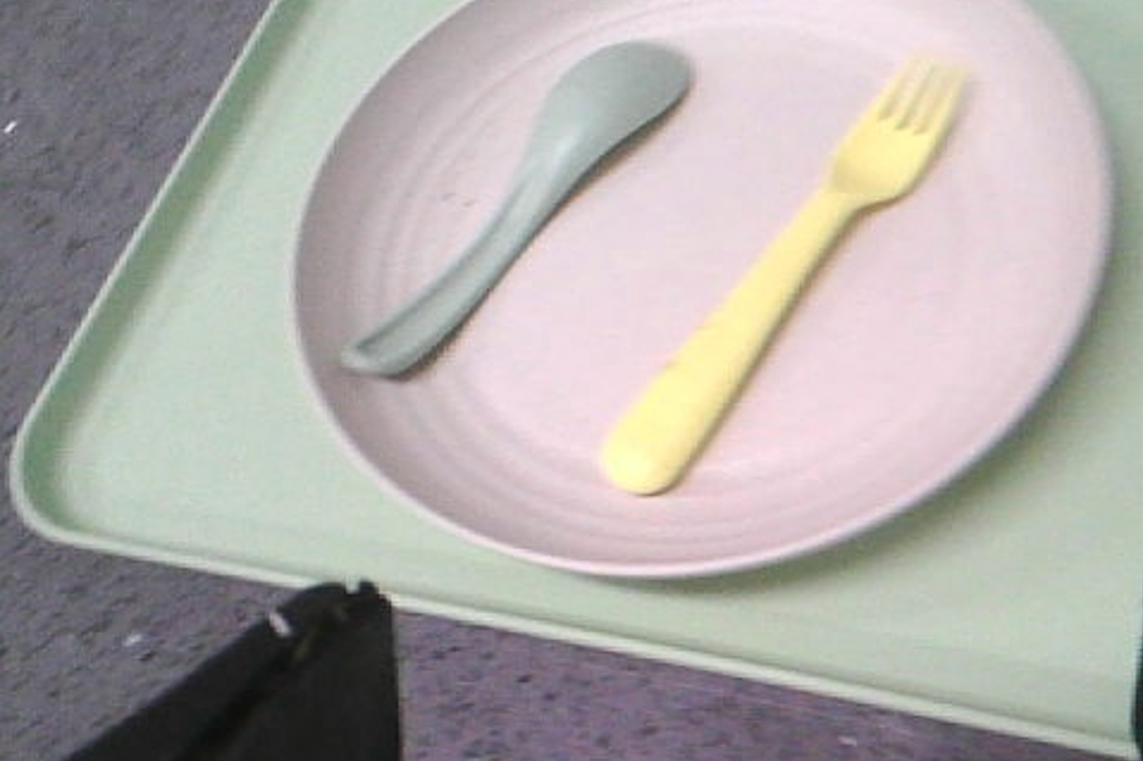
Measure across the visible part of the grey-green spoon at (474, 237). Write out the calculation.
Real size: about 13.9 cm
Edge pixels: (349, 367), (661, 45)
Size in the image = sqrt((661 - 349)^2 + (367 - 45)^2) = 448 px
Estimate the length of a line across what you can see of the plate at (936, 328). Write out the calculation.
Real size: about 21.7 cm
Edge pixels: (298, 325), (1105, 164)
Size in the image = sqrt((1105 - 298)^2 + (325 - 164)^2) = 823 px
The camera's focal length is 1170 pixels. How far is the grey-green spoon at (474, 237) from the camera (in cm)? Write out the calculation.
Distance from the camera = focal length * real size / size in the image = 1170 * 13.9 / 448 = 36.3 cm
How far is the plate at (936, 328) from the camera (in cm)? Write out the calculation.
Distance from the camera = focal length * real size / size in the image = 1170 * 21.7 / 823 = 30.8 cm
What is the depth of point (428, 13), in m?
0.423
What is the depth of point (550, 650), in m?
0.289
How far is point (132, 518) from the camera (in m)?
0.331
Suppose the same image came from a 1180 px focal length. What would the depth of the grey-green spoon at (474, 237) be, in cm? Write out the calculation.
Distance from the camera = focal length * real size / size in the image = 1180 * 13.9 / 448 = 36.6 cm
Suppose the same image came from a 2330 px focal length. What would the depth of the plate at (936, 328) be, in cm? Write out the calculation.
Distance from the camera = focal length * real size / size in the image = 2330 * 21.7 / 823 = 61.4 cm
